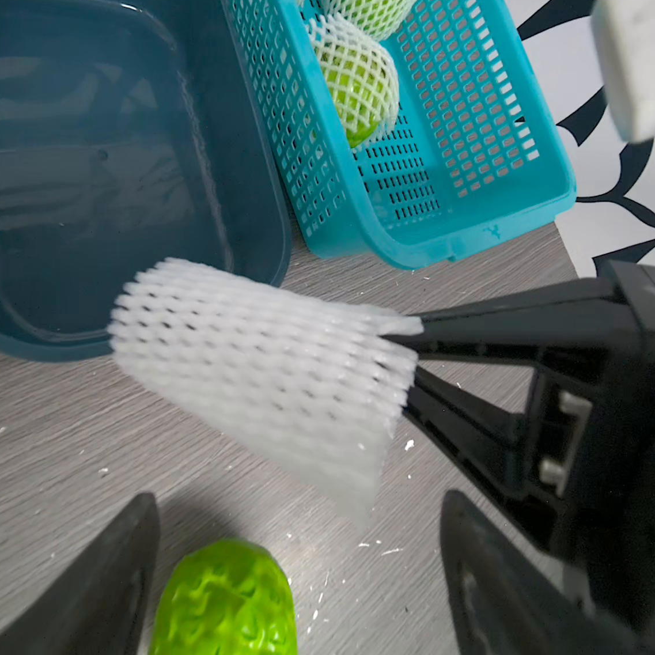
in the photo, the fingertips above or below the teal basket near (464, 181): below
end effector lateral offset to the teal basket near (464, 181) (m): right by 0.178
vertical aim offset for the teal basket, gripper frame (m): up by 0.008
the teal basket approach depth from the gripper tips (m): 0.343
